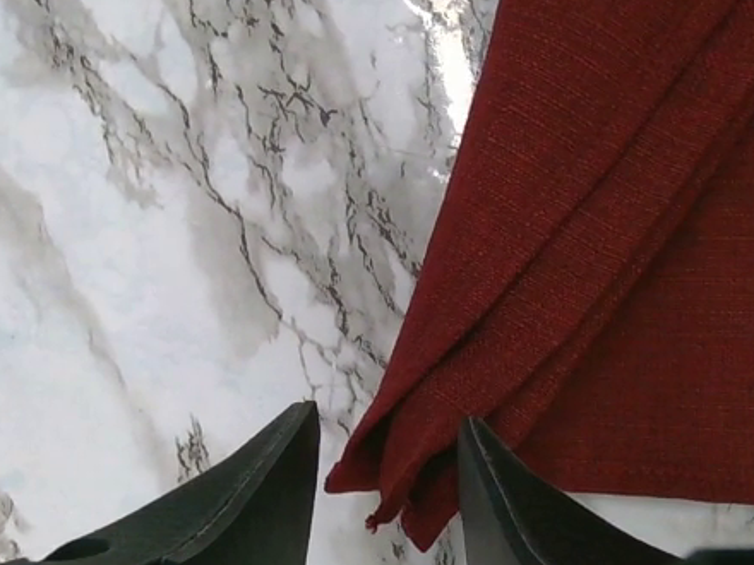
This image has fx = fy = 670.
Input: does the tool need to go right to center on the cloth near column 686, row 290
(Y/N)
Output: Y
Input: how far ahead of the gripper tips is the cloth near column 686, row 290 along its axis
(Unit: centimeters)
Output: 4.5 cm from the fingertips.
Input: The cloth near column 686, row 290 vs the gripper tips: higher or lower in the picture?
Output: The cloth near column 686, row 290 is higher in the picture.
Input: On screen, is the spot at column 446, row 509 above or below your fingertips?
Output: In the frame, the spot at column 446, row 509 is below the fingertips.
